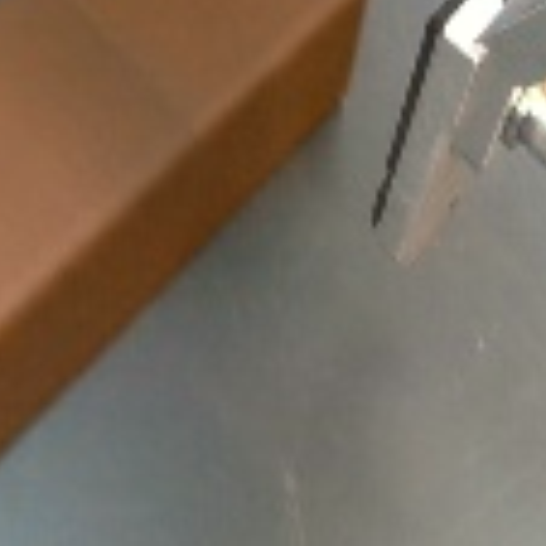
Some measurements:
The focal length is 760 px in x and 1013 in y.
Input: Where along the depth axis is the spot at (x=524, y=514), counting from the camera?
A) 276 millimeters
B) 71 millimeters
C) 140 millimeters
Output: C
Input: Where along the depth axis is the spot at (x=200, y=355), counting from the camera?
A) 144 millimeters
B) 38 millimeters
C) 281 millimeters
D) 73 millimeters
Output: A
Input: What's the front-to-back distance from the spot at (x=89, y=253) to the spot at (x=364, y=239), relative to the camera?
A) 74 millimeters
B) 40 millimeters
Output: B
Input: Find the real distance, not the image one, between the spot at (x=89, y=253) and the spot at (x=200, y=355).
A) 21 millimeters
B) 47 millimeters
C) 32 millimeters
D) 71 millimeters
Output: C
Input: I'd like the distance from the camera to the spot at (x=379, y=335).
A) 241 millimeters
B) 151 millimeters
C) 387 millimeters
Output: B
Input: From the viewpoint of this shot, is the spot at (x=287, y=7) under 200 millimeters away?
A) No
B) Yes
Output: B
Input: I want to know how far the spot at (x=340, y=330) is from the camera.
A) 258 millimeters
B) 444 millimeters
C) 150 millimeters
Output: C
